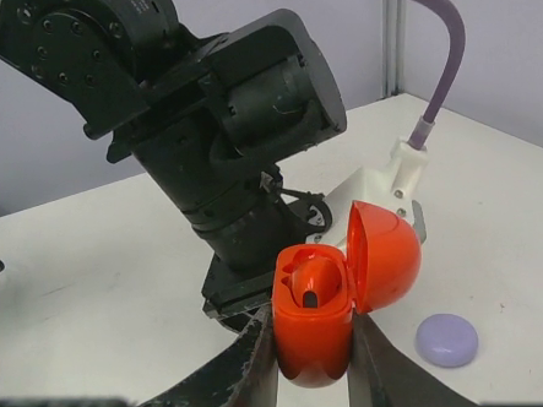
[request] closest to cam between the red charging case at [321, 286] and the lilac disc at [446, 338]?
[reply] red charging case
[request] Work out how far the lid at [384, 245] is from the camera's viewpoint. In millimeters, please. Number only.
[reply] 114
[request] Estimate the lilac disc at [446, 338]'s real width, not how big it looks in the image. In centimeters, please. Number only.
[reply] 5
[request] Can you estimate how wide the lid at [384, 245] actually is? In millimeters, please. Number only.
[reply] 19
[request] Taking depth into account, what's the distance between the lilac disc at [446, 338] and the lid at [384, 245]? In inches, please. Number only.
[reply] 11
